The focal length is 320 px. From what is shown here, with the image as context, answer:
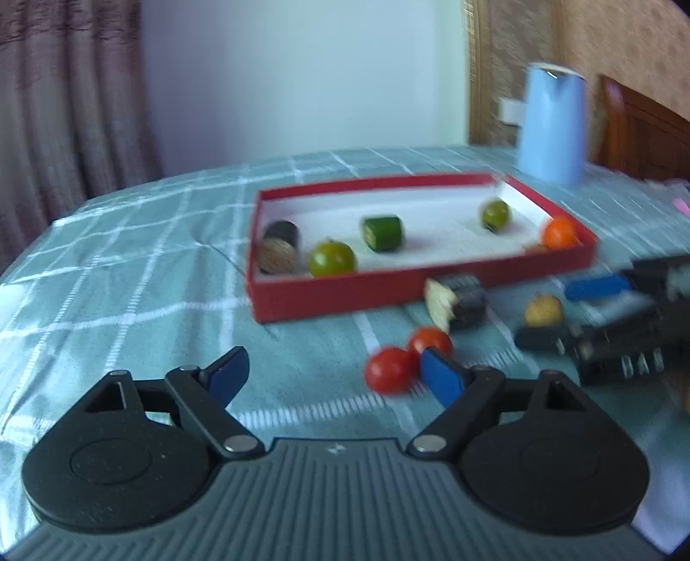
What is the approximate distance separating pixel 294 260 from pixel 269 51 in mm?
1062

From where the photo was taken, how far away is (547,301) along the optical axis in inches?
7.00

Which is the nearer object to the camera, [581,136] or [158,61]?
[581,136]

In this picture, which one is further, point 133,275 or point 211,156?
point 211,156

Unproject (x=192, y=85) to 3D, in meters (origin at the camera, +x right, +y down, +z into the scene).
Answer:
(-0.549, -0.719, 0.991)

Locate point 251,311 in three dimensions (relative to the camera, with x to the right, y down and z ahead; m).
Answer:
(-0.060, 0.027, 0.223)

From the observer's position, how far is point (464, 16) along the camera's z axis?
29.95 inches

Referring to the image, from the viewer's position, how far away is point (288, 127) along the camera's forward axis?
1.096 metres

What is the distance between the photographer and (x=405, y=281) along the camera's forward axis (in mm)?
204

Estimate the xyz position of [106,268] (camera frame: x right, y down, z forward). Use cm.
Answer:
(-24.9, -0.5, 28.5)

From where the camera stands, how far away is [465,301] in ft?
0.590

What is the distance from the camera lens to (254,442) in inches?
2.42

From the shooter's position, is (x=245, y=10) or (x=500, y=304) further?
(x=245, y=10)

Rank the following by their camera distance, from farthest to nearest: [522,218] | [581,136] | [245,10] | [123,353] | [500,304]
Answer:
[245,10] → [581,136] → [522,218] → [500,304] → [123,353]

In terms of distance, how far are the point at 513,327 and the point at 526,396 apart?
131mm

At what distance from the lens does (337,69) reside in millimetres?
975

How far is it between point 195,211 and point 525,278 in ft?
1.284

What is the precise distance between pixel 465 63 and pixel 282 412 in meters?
1.175

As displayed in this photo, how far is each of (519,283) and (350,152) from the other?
1.643ft

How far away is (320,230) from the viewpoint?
32.2 cm

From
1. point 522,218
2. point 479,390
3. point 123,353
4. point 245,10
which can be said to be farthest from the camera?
point 245,10

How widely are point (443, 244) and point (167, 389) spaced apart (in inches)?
10.36

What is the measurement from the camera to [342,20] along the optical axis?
0.870 m
